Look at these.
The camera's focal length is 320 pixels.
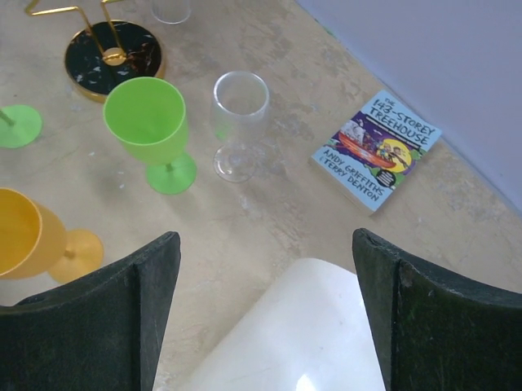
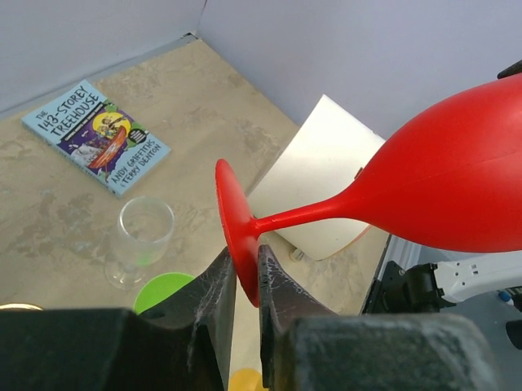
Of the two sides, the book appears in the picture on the left.
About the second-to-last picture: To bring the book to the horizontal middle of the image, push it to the left.
